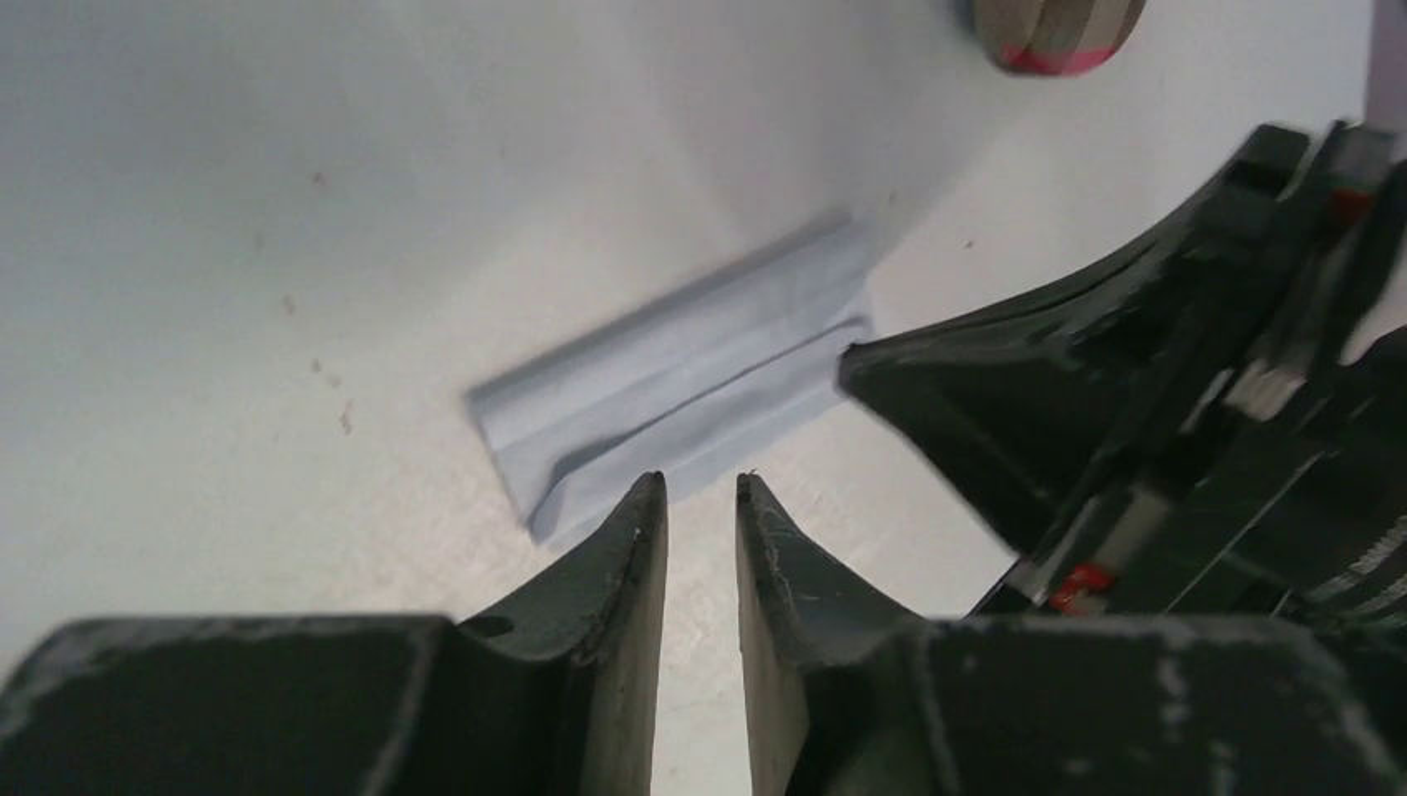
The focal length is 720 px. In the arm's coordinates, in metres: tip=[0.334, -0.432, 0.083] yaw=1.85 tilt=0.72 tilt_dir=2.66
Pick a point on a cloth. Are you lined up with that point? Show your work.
Cloth: pixel (666, 397)
Where the gripper would land if it went straight down: (577, 386)
Error right in the image ≈ 0.029 m
Error up in the image ≈ -0.008 m
Image right, in the arm's axes = (cos(yaw), sin(yaw)) = (cos(1.85), sin(1.85)) = (-0.276, 0.961)
Image up, in the arm's axes = (-sin(yaw), cos(yaw)) = (-0.961, -0.276)
Move = error right × image right + error up × image up = 0.029 × (-0.276, 0.961) + (-0.008) × (-0.961, -0.276) = (0.000, 0.030) m
New position = tip + move = (0.334, -0.432) + (0.000, 0.030) = (0.334, -0.402) m
Length of the move = √(0.000² + 0.030²) = 0.030 m
Lined up (within 0.02 m)? 0.030 ≥ 0.02, so no
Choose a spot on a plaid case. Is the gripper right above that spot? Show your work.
Plaid case: pixel (1047, 37)
Where the gripper would land if it went straight down: (577, 386)
Error right in the image ≈ 0.140 m
Error up in the image ≈ 0.094 m
Image right, in the arm's axes = (cos(yaw), sin(yaw)) = (cos(1.85), sin(1.85)) = (-0.276, 0.961)
Image up, in the arm's axes = (-sin(yaw), cos(yaw)) = (-0.961, -0.276)
Move = error right × image right + error up × image up = 0.140 × (-0.276, 0.961) + 0.094 × (-0.961, -0.276) = (-0.129, 0.109) m
New position = tip + move = (0.334, -0.432) + (-0.129, 0.109) = (0.205, -0.323) m
Length of the move = √((-0.129)² + 0.109²) = 0.169 m
Lined up (within 0.02 m)? 0.169 ≥ 0.02, so no
